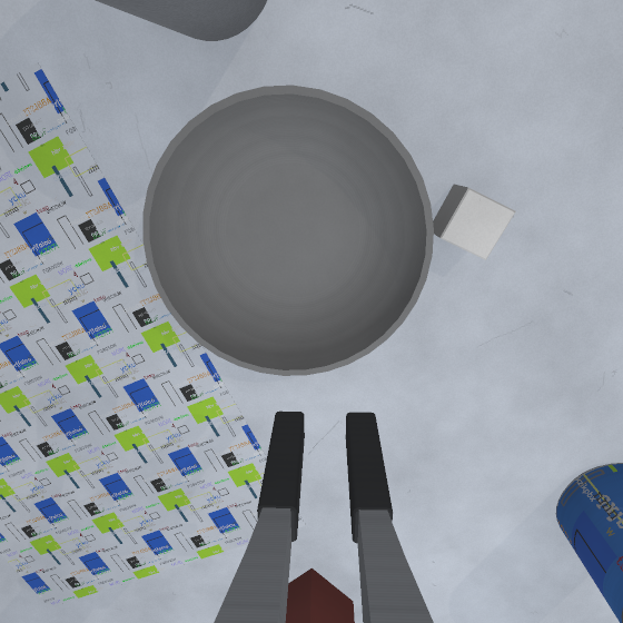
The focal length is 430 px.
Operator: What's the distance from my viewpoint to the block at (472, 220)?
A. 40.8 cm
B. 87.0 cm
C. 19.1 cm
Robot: C
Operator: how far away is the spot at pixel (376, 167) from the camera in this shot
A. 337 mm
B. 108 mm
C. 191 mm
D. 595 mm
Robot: C
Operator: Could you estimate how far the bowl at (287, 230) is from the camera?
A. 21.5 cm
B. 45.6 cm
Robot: A
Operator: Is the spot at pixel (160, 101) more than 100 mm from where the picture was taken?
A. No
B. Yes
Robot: B
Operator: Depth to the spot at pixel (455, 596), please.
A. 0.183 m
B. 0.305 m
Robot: B
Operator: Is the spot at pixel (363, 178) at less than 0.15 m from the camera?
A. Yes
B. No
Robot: B
